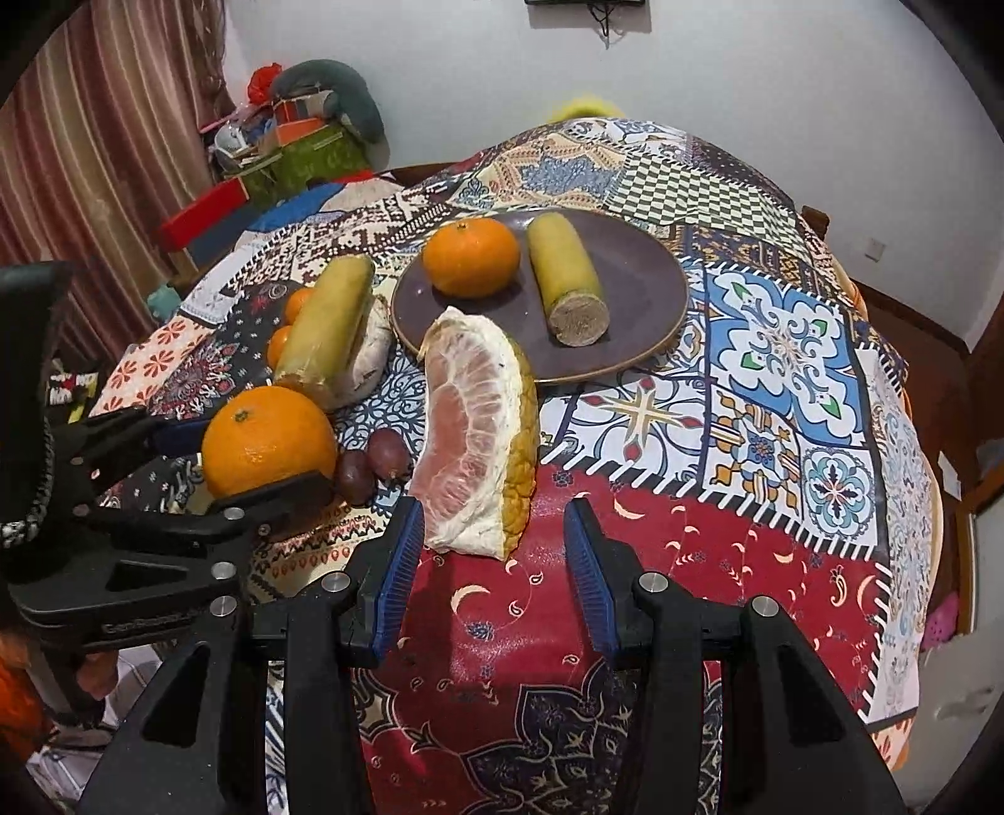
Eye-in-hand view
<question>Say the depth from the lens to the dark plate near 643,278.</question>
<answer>23.5 centimetres.</answer>
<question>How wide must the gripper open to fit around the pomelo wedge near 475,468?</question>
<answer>About 5.1 centimetres across.</answer>
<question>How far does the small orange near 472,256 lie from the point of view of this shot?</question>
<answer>Close to 22.4 centimetres.</answer>
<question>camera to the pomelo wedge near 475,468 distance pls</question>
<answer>15.0 centimetres or so.</answer>
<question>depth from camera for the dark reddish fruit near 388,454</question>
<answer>It's 16.7 centimetres away.</answer>
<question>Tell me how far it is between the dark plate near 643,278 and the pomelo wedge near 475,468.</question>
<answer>Somewhere around 17.7 centimetres.</answer>
